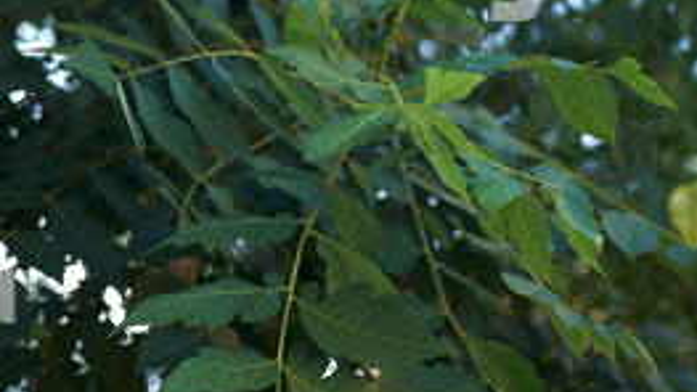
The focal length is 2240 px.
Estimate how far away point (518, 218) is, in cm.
103.8
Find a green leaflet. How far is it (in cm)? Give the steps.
Pixel: (208, 305)
Edges: (128, 316), (276, 297)
Apparent size = sqrt((276 - 128)**2 + (316 - 297)**2) = 149 px
Actual size ~ 7.4 cm
Distance = focal length * actual size / apparent size = 2240 * 7.4 / 149 = 111.2 cm
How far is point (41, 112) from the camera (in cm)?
147.5
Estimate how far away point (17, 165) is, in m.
1.379
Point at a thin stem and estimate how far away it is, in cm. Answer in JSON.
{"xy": [292, 284], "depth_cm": 113.8}
